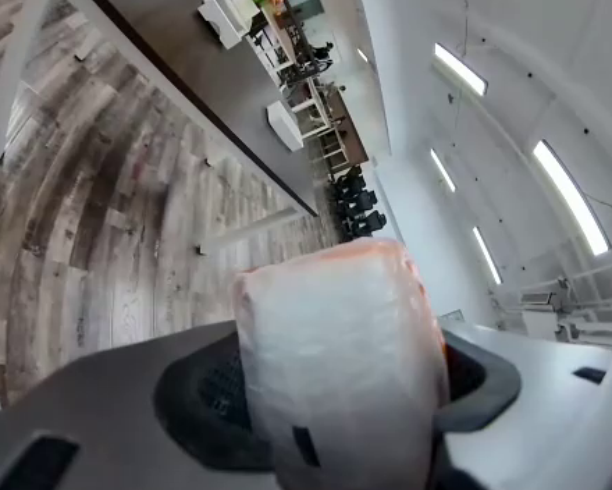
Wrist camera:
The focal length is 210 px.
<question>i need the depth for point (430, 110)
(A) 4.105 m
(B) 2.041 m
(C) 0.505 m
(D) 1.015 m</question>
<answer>(A) 4.105 m</answer>
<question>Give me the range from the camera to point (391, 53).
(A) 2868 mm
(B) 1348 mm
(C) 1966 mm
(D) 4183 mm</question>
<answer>(A) 2868 mm</answer>
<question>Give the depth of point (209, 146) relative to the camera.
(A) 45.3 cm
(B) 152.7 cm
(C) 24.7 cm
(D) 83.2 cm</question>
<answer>(B) 152.7 cm</answer>
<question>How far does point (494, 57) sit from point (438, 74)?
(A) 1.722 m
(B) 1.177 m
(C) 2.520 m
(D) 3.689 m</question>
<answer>(A) 1.722 m</answer>
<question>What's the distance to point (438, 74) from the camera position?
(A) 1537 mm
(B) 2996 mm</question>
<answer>(B) 2996 mm</answer>
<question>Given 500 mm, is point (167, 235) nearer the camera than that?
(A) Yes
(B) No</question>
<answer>(B) No</answer>
